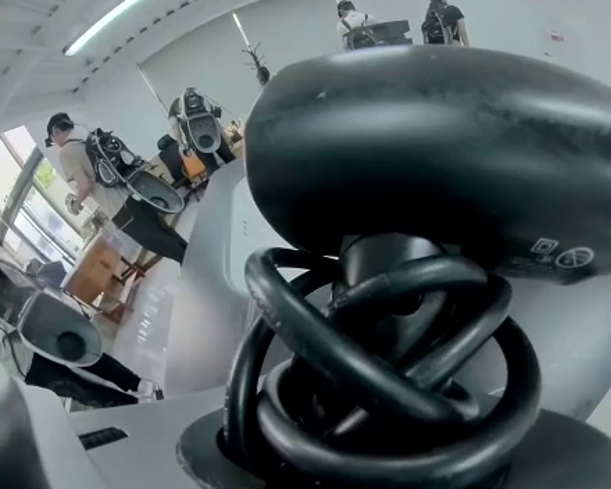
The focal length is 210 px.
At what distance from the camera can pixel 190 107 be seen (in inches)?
83.99

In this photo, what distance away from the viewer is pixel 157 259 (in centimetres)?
250.5

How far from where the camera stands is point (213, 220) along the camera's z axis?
1.287 feet

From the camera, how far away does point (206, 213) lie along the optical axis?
1.420 feet

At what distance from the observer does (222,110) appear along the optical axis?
3436 mm

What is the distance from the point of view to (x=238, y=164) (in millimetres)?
592

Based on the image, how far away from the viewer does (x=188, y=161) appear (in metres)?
3.031
